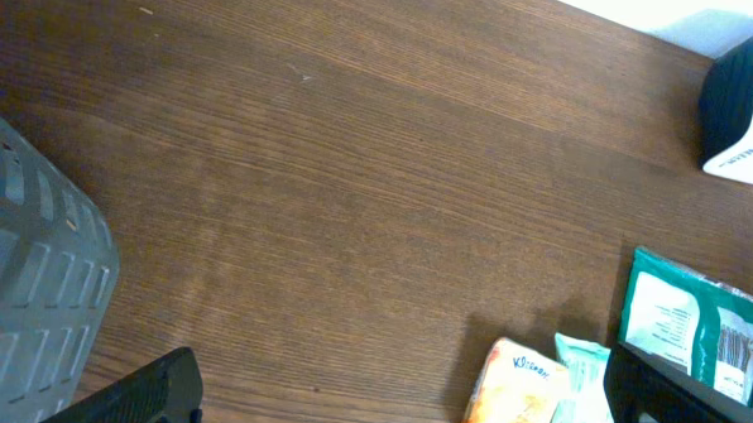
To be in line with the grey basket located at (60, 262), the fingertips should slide 0.157 m left.
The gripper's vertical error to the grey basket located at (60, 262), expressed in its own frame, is 0.025 m down.
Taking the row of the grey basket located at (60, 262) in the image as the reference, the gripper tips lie below it.
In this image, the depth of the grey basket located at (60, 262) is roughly 0.185 m.
